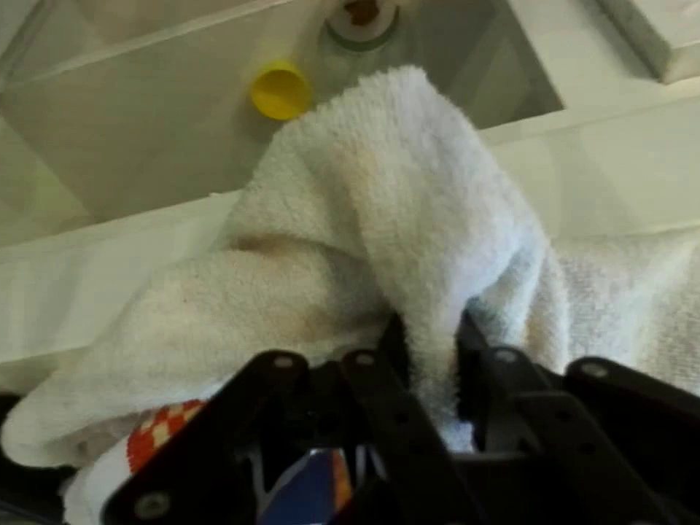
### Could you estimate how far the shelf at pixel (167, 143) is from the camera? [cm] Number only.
59.5

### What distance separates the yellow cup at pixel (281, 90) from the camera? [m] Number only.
0.539

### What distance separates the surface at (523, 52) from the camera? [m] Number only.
0.320

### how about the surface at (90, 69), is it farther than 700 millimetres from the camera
No.

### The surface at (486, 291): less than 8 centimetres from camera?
No.

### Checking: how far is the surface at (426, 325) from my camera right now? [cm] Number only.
13.8

